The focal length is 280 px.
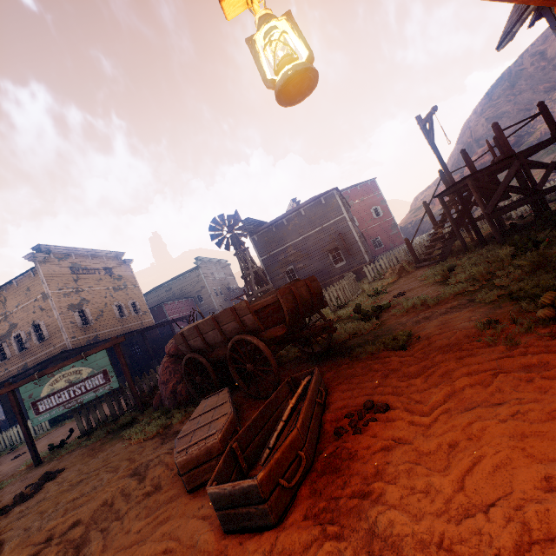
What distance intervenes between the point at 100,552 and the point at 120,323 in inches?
1062

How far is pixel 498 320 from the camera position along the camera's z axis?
3.47 m

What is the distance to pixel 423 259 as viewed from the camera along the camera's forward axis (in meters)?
11.6

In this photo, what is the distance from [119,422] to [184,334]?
13.5ft

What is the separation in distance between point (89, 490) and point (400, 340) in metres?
4.83

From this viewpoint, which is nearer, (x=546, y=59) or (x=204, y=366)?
(x=204, y=366)

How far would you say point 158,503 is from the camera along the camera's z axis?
2.95m

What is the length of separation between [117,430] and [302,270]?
56.4 ft

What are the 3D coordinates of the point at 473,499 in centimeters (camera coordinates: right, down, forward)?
(108, 122, 154)

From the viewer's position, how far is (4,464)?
34.3ft

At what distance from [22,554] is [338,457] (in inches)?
134

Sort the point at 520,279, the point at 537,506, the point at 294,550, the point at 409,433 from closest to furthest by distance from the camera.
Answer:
the point at 537,506, the point at 294,550, the point at 409,433, the point at 520,279

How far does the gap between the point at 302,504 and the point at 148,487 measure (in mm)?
2229

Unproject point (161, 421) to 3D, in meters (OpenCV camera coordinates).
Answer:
(-2.41, 2.96, 5.73)

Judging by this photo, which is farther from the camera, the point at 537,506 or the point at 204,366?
the point at 204,366

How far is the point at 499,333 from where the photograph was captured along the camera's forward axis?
3.21m

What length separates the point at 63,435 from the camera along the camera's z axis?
10.9m

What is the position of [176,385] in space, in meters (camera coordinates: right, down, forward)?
(-2.50, 2.65, 6.87)

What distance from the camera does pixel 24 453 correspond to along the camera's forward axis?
424 inches

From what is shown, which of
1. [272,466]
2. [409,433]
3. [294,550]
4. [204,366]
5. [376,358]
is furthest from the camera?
[204,366]

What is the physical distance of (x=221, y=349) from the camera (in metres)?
5.43

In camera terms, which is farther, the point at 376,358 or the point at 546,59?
the point at 546,59

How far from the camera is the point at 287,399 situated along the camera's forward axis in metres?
3.70
